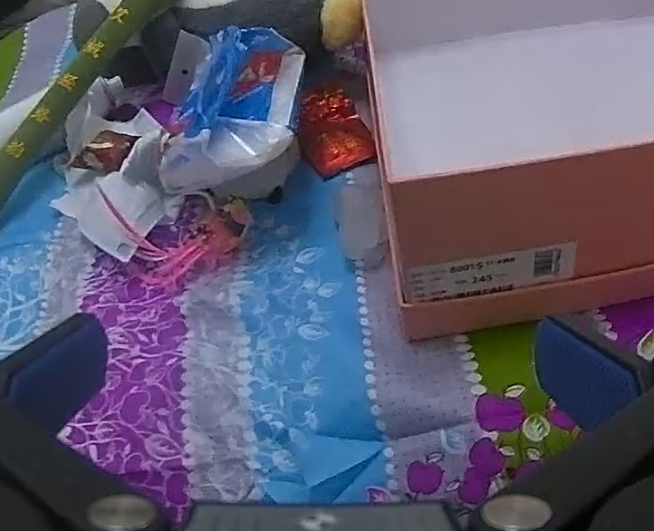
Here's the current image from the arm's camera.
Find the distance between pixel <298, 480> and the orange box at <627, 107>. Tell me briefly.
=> From pixel <298, 480> to the orange box at <627, 107> it is 15.0 in.
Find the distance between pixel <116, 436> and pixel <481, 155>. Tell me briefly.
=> From pixel <116, 436> to pixel <481, 155> it is 12.7 in.
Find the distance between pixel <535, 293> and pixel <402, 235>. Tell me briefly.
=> From pixel <535, 293> to pixel <402, 235> it is 3.5 in.
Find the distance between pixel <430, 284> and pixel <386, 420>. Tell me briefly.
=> From pixel <430, 284> to pixel <386, 420> it is 3.0 in.
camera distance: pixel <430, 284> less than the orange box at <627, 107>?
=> yep
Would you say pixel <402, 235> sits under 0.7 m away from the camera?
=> yep
